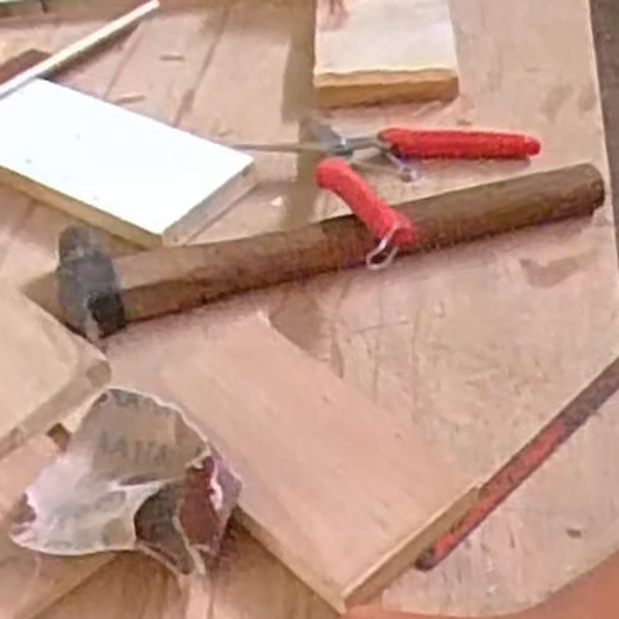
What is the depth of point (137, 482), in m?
0.45
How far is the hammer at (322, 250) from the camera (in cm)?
60.0
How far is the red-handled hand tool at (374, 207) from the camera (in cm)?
63.2
